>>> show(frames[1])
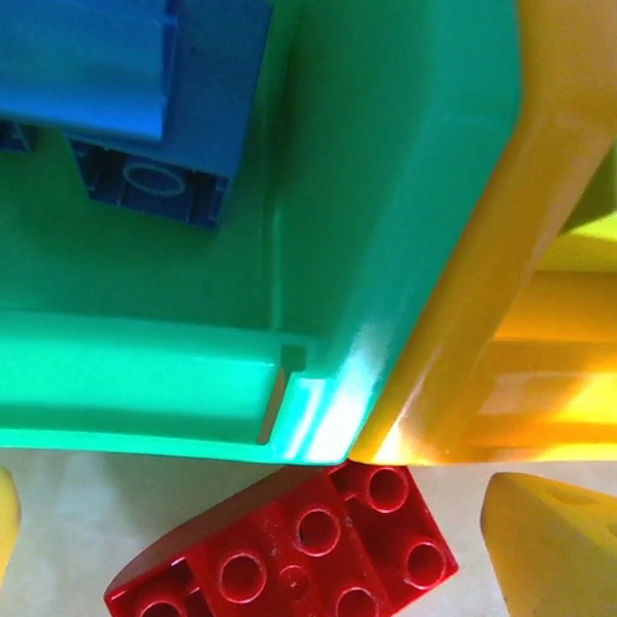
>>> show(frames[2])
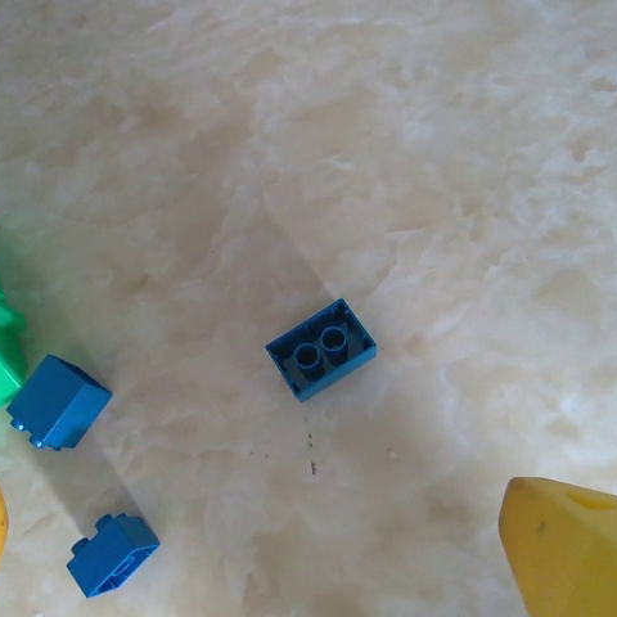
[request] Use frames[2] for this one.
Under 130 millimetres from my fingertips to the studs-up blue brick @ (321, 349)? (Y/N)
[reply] N
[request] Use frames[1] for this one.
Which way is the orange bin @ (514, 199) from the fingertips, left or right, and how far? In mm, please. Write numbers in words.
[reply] twenty-nine millimetres right
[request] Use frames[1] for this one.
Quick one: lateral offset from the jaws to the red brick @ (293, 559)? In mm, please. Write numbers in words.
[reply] eight millimetres right
